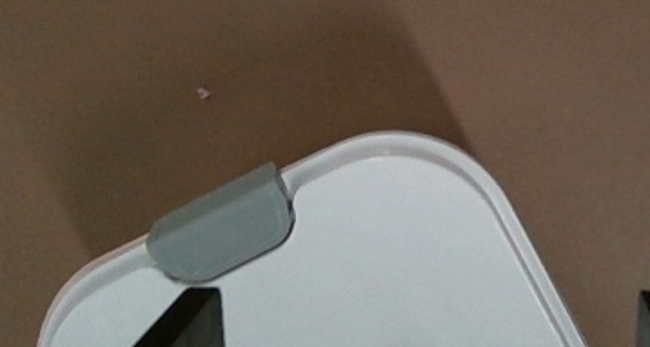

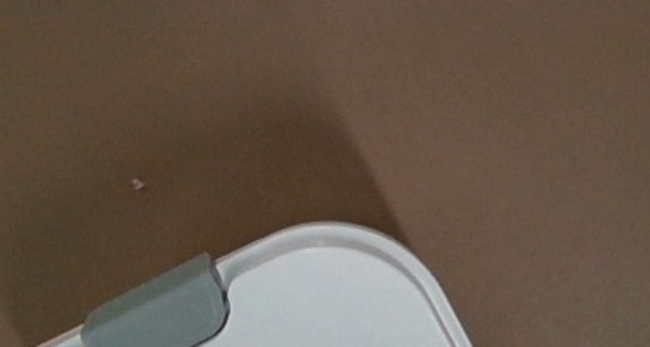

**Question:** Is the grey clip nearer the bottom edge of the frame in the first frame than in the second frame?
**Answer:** no

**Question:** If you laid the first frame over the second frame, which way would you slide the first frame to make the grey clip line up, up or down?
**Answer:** down

